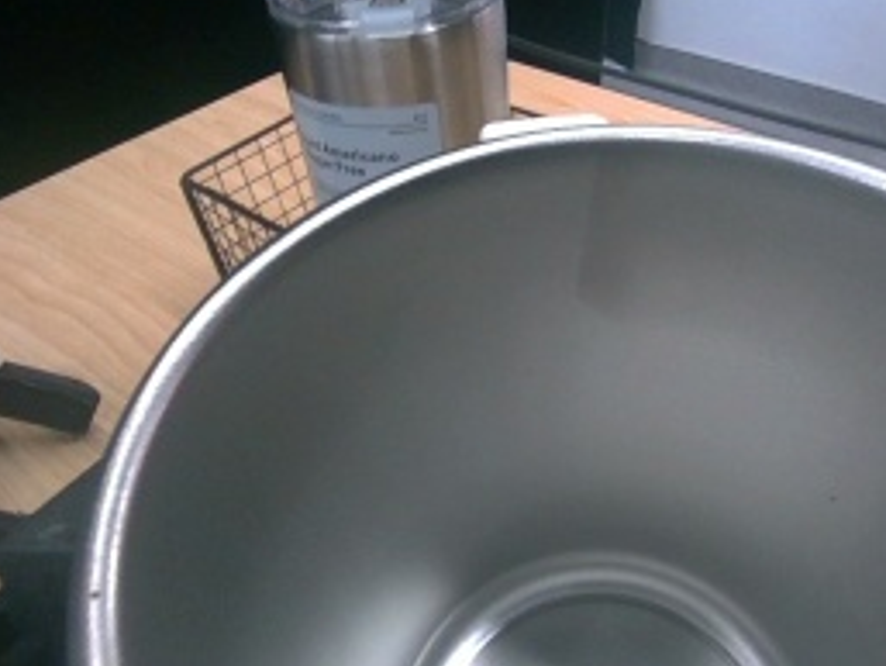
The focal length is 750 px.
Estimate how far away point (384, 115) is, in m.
0.267
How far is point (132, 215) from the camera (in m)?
0.478
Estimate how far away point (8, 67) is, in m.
0.809
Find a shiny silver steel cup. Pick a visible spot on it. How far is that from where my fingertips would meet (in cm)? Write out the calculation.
Where the fingertips would meet: at (609, 408), depth: about 11.2 cm
Shiny silver steel cup: at (391, 63), depth: about 25.6 cm
Ahead = object depth - fingertip depth = 25.6 - 11.2 = 14.4 cm
Right of the fingertips: about -6.3 cm
Down from the fingertips: about -11.0 cm
Total distance = sqrt(ahead^2 + right^2 + down^2) = sqrt(14.4^2 + (-6.3)^2 + (-11.0)^2) = 19.2 cm
